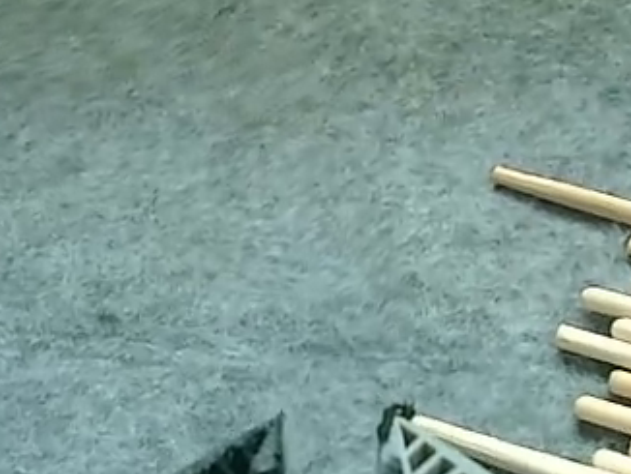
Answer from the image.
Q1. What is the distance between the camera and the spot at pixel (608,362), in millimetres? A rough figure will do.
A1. 199 millimetres

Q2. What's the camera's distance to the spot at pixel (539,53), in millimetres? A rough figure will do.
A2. 270 millimetres

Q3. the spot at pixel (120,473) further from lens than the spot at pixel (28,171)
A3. no

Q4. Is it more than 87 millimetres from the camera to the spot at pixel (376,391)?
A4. yes

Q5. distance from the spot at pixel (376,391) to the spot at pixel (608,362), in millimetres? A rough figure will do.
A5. 54 millimetres

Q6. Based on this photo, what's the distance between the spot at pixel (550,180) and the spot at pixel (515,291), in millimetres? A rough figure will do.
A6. 34 millimetres

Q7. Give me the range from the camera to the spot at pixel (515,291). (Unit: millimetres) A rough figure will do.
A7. 217 millimetres

